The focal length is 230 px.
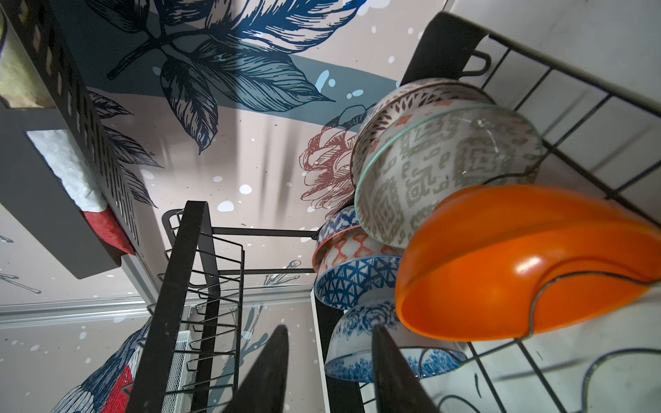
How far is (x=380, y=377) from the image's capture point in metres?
0.077

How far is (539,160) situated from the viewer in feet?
0.478

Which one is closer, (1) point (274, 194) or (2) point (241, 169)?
(2) point (241, 169)

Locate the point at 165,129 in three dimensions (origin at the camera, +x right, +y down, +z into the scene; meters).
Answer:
(-0.241, -0.101, 0.340)

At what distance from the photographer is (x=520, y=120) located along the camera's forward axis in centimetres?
13.4

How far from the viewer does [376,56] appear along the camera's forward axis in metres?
0.313

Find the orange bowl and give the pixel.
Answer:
(501, 264)

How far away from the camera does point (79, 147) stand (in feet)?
0.576

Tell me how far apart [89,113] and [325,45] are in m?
0.264

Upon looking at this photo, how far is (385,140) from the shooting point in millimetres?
146

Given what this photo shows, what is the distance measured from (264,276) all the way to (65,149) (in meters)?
0.561

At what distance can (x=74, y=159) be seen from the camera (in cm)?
17.9

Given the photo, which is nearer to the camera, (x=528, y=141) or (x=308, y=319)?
(x=528, y=141)

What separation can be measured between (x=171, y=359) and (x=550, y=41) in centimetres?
32.0

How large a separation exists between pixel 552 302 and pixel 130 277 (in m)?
0.644

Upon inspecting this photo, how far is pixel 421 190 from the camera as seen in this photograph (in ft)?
0.691

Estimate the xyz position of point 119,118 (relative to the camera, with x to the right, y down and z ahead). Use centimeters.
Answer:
(-28.8, -11.0, 31.9)

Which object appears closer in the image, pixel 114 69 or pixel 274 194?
pixel 114 69
